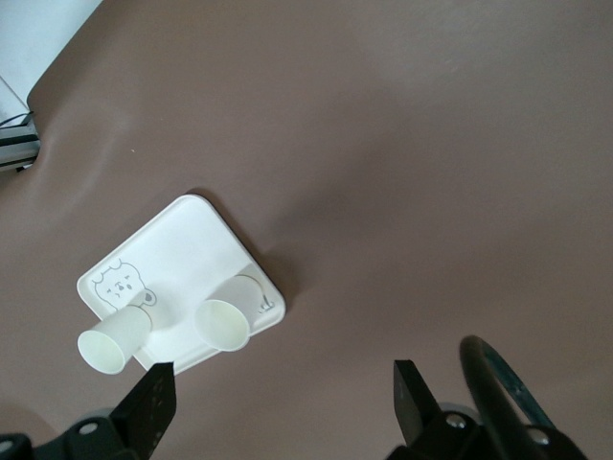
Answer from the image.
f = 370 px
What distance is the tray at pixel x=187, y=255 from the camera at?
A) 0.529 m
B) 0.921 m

A) 0.529 m

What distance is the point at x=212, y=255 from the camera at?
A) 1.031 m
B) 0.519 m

B) 0.519 m

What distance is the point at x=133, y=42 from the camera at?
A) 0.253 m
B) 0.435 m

B) 0.435 m

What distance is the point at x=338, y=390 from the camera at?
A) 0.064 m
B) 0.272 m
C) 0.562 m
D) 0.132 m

C) 0.562 m

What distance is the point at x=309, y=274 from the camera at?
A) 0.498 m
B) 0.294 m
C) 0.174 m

A) 0.498 m

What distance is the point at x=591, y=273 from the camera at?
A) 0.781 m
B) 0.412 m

B) 0.412 m

